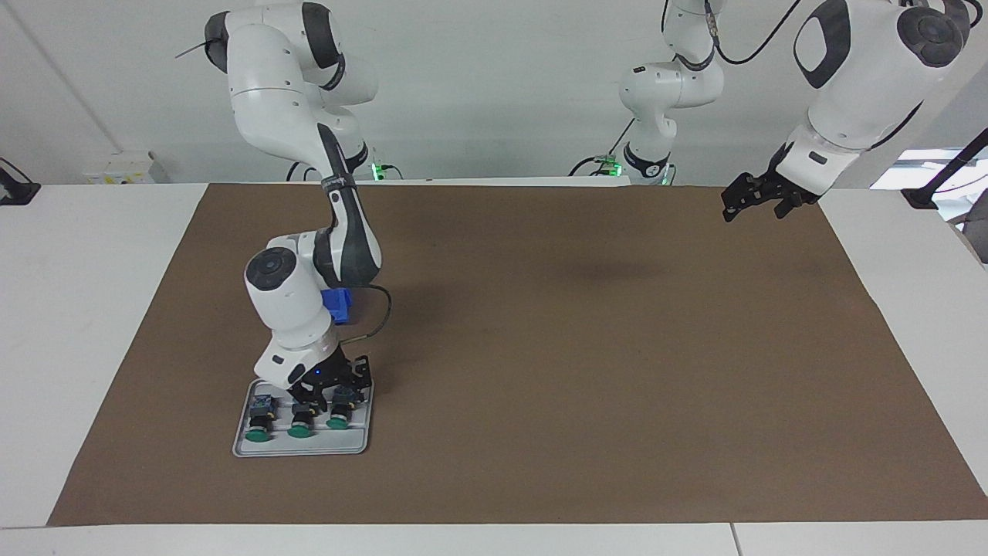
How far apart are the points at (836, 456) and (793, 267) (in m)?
0.44
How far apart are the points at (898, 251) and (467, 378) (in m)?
1.09
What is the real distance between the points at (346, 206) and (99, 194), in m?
0.90
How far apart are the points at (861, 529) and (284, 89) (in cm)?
116.0
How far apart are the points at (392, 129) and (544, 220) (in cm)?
93.5
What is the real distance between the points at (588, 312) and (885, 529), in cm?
61.4
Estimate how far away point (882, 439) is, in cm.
88.4
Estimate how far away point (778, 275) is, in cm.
109.3
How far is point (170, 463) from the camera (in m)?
0.83
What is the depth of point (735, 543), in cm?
77.3
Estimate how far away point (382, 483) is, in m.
0.82
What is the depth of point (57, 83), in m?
1.60
